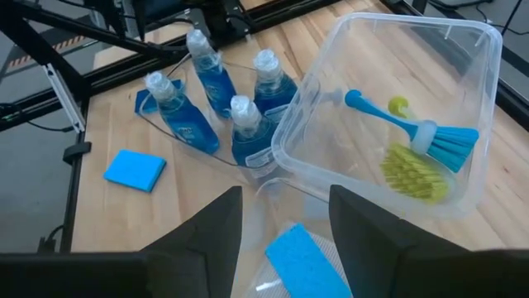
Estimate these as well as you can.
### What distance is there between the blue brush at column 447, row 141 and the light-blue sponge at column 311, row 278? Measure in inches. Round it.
8in

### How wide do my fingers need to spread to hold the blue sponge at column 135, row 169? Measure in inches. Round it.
3in

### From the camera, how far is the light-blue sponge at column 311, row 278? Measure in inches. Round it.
13in

